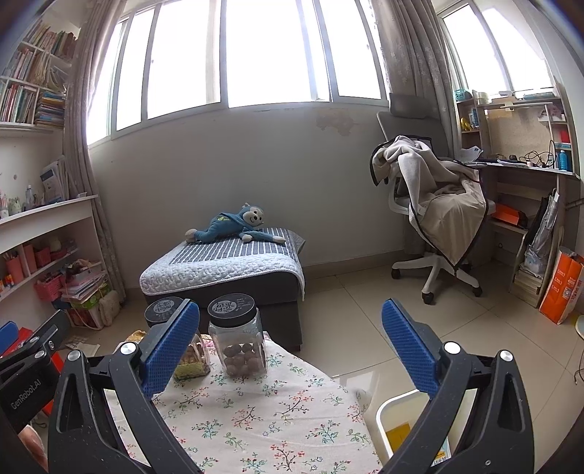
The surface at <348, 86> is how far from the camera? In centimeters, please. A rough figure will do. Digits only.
115
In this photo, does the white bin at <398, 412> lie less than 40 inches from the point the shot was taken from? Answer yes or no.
yes
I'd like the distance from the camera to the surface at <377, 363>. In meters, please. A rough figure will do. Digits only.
0.67
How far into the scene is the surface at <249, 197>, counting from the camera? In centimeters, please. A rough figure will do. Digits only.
121
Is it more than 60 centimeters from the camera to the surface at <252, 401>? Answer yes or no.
no
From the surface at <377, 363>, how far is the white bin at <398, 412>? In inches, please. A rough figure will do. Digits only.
9
